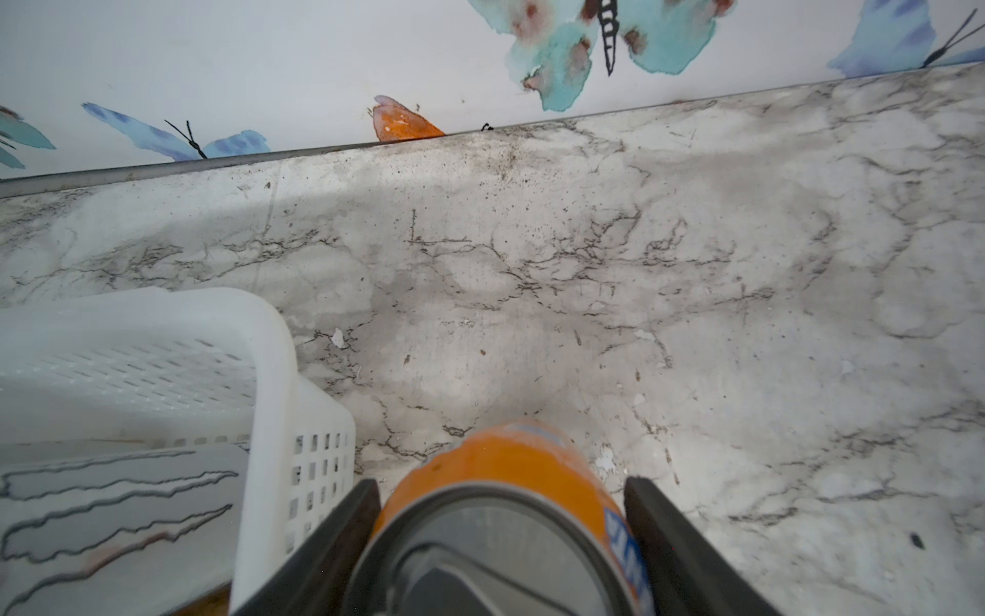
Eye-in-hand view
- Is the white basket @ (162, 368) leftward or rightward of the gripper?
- Left.
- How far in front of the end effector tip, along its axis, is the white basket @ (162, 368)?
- Roughly 6.7 centimetres.
